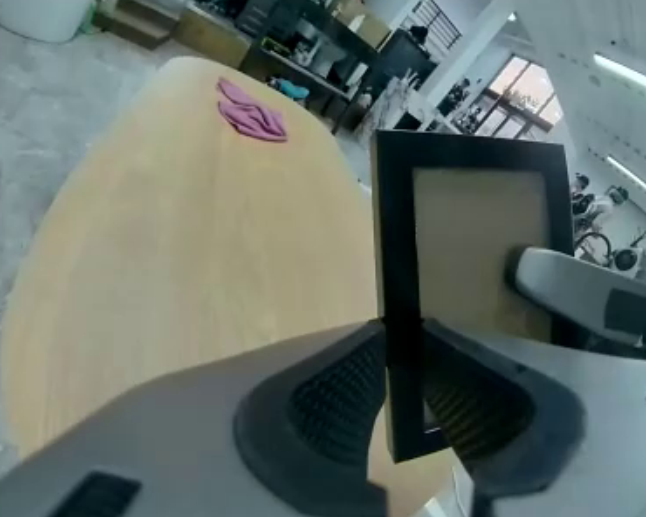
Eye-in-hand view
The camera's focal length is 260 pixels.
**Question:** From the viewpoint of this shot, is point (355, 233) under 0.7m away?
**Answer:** yes

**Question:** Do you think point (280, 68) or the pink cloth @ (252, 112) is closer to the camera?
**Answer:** the pink cloth @ (252, 112)

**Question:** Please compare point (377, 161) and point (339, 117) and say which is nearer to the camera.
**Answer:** point (377, 161)

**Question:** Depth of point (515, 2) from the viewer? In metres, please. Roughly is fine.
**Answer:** about 1.59m

